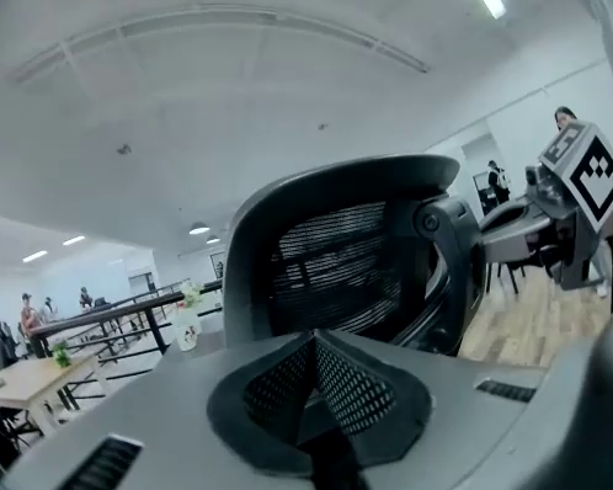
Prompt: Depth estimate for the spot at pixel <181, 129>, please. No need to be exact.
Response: ~2.24 meters.

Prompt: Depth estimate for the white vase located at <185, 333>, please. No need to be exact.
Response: ~0.81 meters.

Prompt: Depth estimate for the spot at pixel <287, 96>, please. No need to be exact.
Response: ~2.39 meters.

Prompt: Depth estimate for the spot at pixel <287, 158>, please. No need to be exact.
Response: ~3.76 meters.

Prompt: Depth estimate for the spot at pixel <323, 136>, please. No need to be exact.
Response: ~3.43 meters.

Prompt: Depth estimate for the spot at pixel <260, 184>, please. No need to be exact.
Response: ~4.28 meters.

